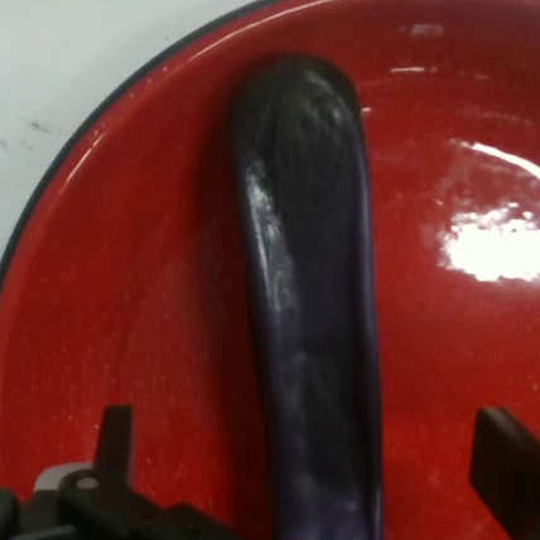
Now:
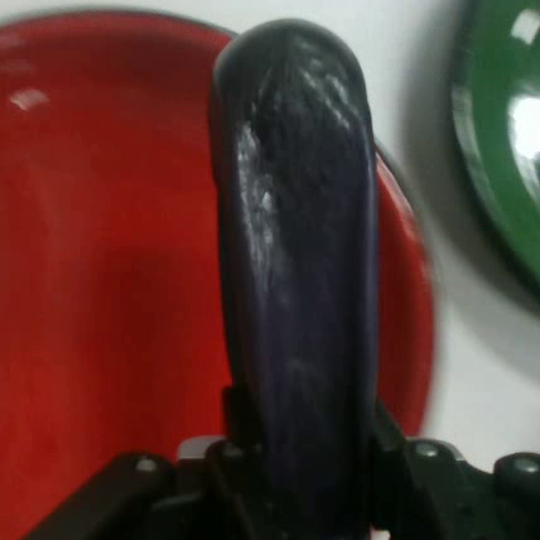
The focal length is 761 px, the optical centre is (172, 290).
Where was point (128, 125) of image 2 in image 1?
[446, 130]
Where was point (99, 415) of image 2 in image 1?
[406, 505]
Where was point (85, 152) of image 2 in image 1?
[388, 163]
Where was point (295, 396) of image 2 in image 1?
moved
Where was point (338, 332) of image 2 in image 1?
moved
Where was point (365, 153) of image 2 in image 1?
moved
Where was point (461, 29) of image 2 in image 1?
out of view
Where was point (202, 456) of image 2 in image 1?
on the gripper
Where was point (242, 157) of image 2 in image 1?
moved
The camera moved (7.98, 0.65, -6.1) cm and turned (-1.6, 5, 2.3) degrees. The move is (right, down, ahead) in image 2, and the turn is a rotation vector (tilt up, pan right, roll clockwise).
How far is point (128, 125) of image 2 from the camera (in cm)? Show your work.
Match in image 1: (446, 130)
Lens distortion: small
Without the rotation = (446, 130) rotated by (1.6, -5, -2.3) degrees = (368, 103)
Parallax in x = 368 - 128 = 240 px
Pixels from centre = 368 - 172 = 196 px
Depth = (focal length · move right - pixels from centre · move ahead) / parallax = (761 · 7.98 - 196 · (-6.1)) / 240 = (6072.78 - (-1195.6)) / 240 = 7268.38 / 240 = 30.3 cm
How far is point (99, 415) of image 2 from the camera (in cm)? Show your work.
Match in image 1: (406, 505)
Lens distortion: small
Without the rotation = (406, 505) rotated by (1.6, -5, -2.3) degrees = (341, 470)
Parallax in x = 341 - 99 = 242 px
Pixels from centre = 341 - 172 = 169 px
Depth = (focal length · move right - pixels from centre · move ahead) / parallax = (761 · 7.98 - 169 · (-6.1)) / 242 = (6072.78 - (-1030.9)) / 242 = 7103.68 / 242 = 29.4 cm
